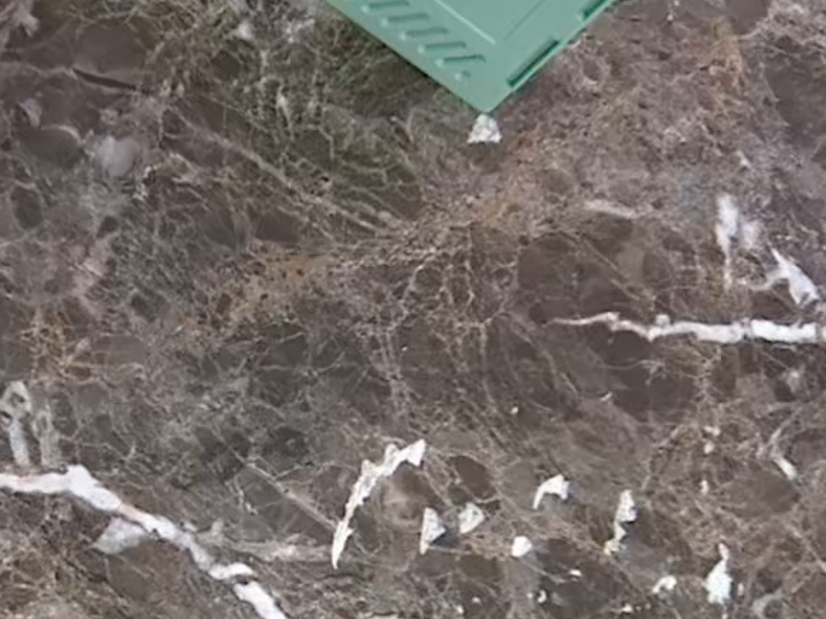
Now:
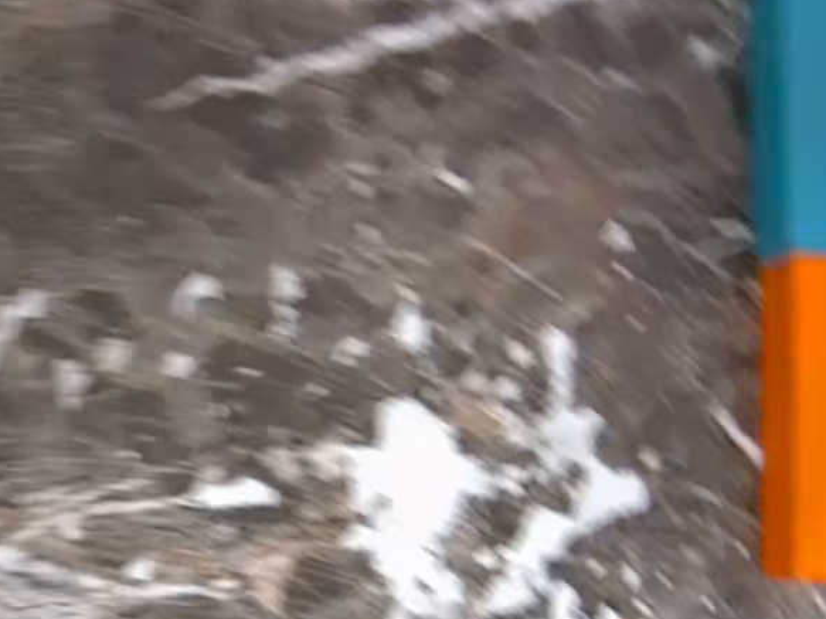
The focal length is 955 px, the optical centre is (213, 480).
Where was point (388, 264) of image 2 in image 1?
[713, 519]
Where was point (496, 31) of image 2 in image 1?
out of view
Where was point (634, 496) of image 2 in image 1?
out of view
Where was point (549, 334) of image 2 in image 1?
out of view
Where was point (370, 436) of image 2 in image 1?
out of view
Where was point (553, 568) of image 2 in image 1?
out of view
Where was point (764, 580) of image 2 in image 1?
out of view
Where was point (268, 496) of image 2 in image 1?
out of view
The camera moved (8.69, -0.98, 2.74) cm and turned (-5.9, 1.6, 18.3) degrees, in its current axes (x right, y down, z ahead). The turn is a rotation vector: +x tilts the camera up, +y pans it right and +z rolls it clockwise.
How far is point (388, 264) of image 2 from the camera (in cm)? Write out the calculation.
Match in image 1: (713, 519)
Lens distortion: small, but non-square pixels can throw off triangulation
Depth ≈ 26.5 cm
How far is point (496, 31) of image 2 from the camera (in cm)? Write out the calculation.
Match in image 1: out of view, so can't triangulate
Depth ≈ 27.4 cm
